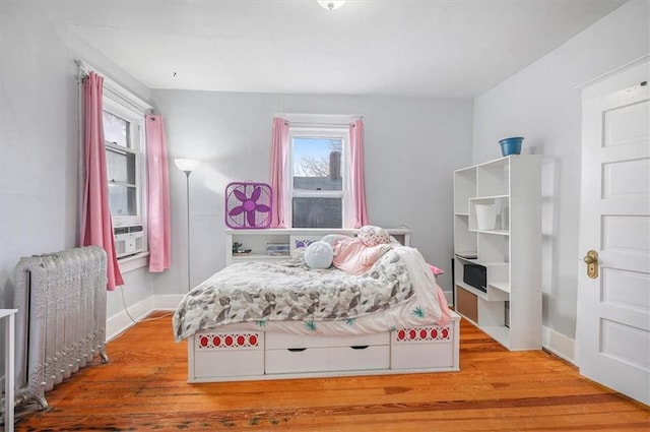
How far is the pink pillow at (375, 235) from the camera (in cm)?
281.2
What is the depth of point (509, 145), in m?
2.656
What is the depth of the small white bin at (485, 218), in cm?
295.9
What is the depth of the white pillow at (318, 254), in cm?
269.9
